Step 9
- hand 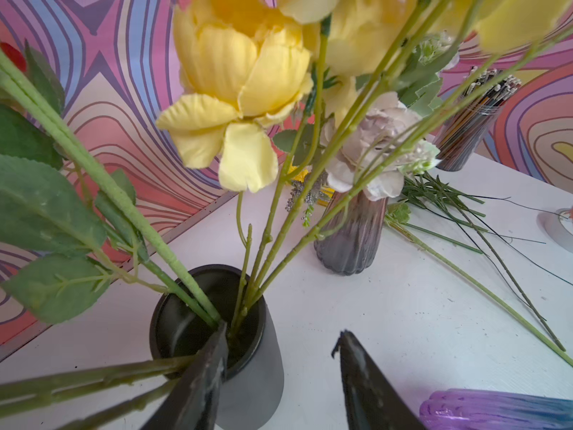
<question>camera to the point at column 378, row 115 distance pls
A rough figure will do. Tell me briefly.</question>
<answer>5 in.</answer>
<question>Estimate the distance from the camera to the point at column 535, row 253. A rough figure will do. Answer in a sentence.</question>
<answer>I'd estimate 17 in.</answer>
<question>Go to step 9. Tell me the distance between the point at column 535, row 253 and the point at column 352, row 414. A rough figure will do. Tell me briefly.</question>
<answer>About 22 in, straight-line.</answer>
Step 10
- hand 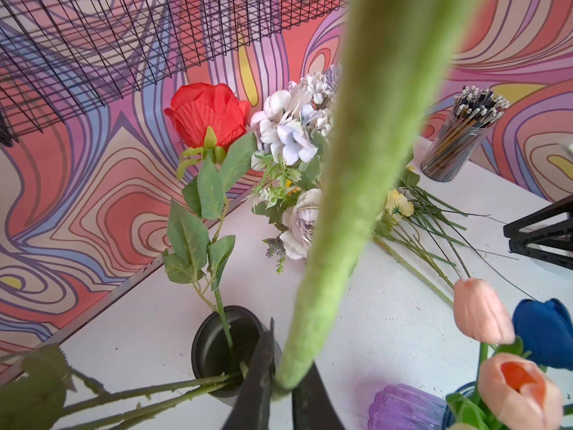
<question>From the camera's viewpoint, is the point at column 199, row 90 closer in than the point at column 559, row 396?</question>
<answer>nope</answer>
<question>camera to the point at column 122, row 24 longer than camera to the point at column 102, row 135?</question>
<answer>nope</answer>
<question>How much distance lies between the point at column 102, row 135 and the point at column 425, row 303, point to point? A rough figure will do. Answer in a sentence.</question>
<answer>The distance is about 23 in.</answer>
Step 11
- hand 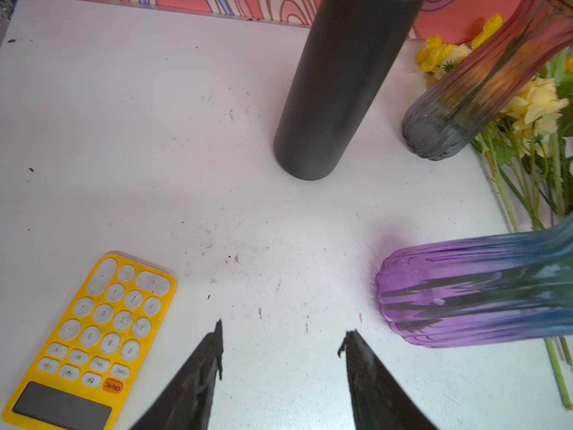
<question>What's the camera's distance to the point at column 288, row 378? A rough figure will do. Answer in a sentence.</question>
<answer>That's 10 in.</answer>
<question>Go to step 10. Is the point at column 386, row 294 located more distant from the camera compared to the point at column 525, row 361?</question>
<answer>yep</answer>
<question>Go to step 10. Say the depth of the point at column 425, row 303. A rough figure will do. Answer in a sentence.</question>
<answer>The camera is 18 in from the point at column 425, row 303.</answer>
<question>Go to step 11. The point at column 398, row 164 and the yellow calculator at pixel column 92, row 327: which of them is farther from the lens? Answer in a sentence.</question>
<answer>The point at column 398, row 164 is deeper.</answer>
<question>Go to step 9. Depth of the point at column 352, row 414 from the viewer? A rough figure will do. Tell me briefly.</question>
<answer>Around 3 in.</answer>
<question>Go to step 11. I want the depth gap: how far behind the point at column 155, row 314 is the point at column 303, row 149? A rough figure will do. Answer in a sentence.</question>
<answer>The point at column 303, row 149 sits 2 in further back.</answer>
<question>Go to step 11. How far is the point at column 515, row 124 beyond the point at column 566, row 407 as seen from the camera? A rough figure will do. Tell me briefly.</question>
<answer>Close to 3 in.</answer>
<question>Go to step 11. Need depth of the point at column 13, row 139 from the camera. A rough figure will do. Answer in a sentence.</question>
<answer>It's roughly 11 in from the lens.</answer>
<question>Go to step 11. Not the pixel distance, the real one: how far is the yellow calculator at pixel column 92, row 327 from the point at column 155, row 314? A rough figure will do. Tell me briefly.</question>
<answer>Close to 2 in.</answer>
